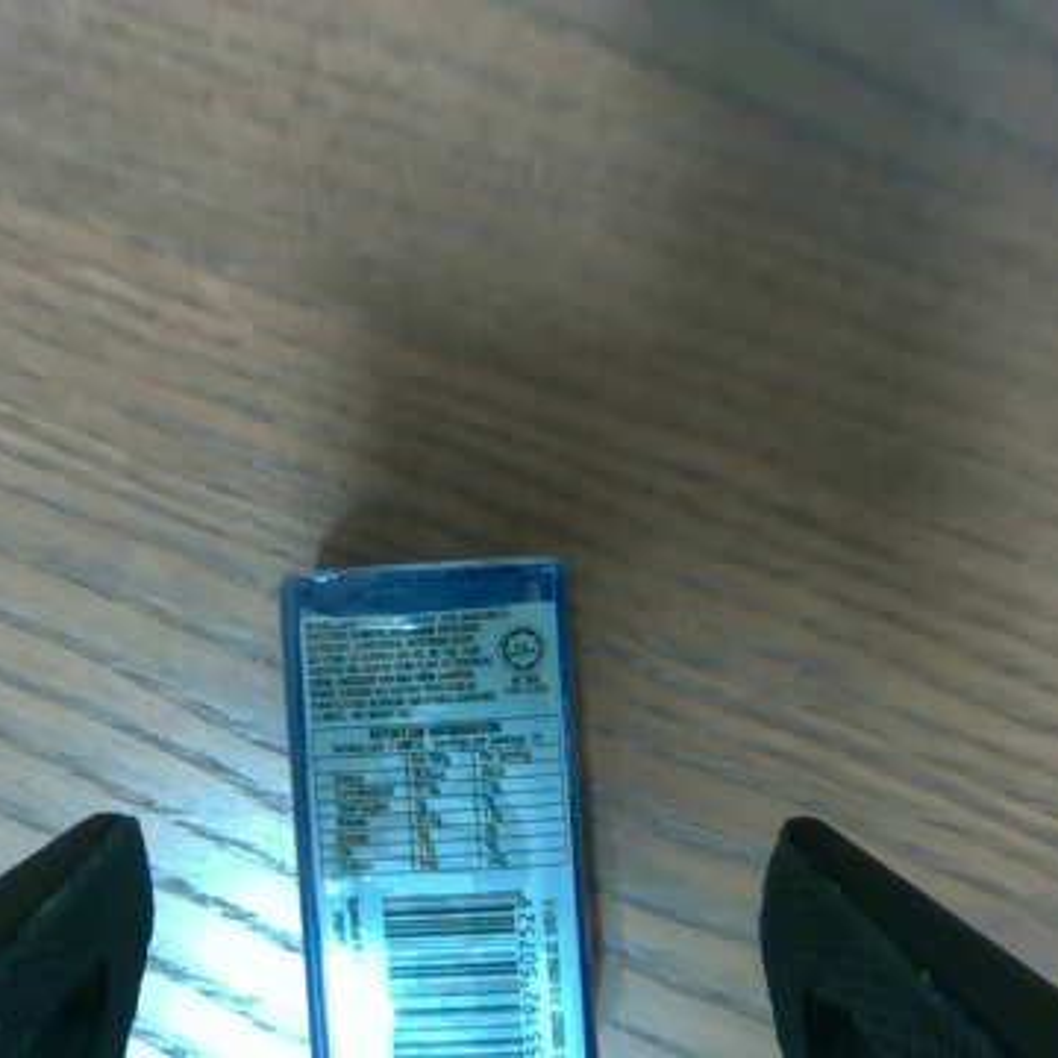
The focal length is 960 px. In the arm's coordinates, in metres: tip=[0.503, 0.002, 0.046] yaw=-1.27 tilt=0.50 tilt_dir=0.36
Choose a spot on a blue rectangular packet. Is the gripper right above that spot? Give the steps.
Blue rectangular packet: pixel (424, 645)
Spot straight below the gripper: (448, 796)
Gap right in the image ~ -0.003 m
Gap up in the image ~ 0.020 m
Image right, in the arm's axes = (cos(yaw), sin(yaw)) = (cos(-1.27), sin(-1.27)) = (0.296, -0.955)
Image up, in the arm's axes = (-sin(yaw), cos(yaw)) = (0.955, 0.296)
Move = gap right * image right + gap up * image up = -0.003 * (0.296, -0.955) + 0.020 * (0.955, 0.296) = (0.018, 0.009) m
New position = tip + move = (0.503, 0.002) + (0.018, 0.009) = (0.521, 0.011) m
Length of the move = sqrt(0.018**2 + 0.009**2) = 0.02012 m
Lined up (within 0.02 m)? 0.02012 >= 0.02, so no
